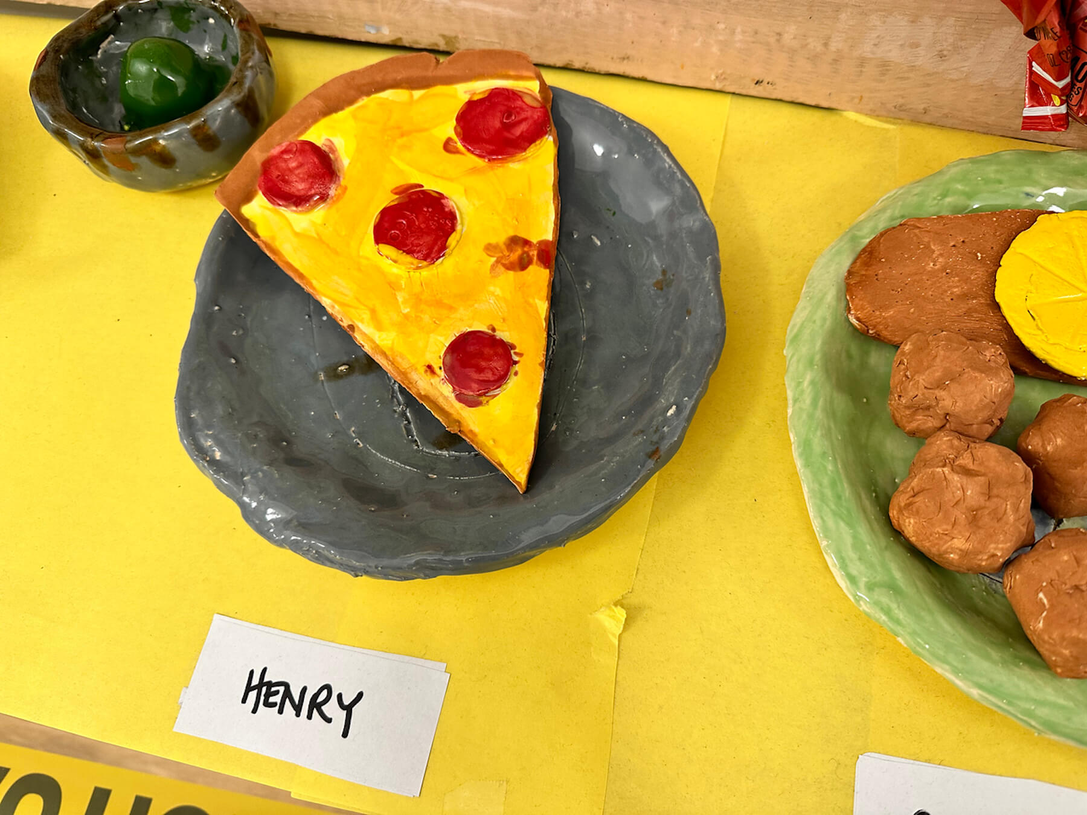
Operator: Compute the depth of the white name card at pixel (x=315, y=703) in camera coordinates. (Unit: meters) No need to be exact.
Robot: 0.34 m from the camera.
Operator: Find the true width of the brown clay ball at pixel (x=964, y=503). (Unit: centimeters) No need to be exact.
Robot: I'd estimate 4 cm.
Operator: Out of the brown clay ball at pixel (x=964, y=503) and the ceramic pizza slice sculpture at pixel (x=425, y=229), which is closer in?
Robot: The brown clay ball is the nearer one.
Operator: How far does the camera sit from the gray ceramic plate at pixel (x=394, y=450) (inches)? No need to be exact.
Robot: It's about 14 in away.
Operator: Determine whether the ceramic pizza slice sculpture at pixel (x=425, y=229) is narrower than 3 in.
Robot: No
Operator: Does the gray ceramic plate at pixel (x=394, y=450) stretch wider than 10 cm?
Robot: Yes
